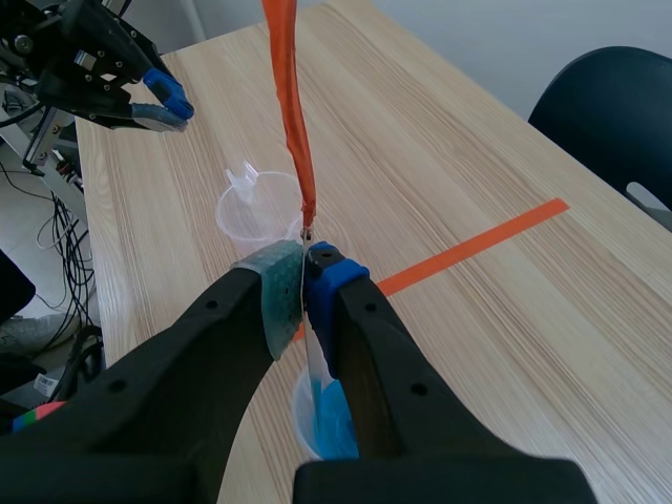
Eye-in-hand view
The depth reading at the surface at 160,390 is 0.066 m.
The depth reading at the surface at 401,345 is 0.076 m.
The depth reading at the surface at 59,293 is 1.397 m.
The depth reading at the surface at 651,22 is 0.856 m.
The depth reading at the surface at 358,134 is 0.594 m.
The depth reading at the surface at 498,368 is 0.381 m.
